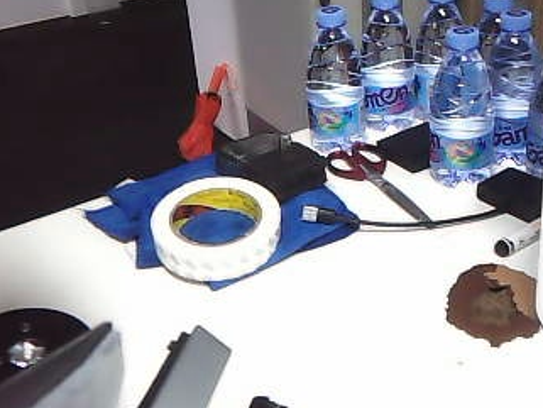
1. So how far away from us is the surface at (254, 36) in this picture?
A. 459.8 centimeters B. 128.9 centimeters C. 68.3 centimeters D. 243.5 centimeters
D
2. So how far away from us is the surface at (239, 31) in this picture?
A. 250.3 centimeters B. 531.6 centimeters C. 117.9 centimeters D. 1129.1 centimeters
A
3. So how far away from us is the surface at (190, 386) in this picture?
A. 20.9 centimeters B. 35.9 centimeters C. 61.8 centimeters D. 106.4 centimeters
B
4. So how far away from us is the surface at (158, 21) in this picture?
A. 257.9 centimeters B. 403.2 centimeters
B
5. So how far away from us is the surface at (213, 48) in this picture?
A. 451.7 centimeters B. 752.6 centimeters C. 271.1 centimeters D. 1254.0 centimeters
C
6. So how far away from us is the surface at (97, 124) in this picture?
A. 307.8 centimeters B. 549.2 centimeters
A
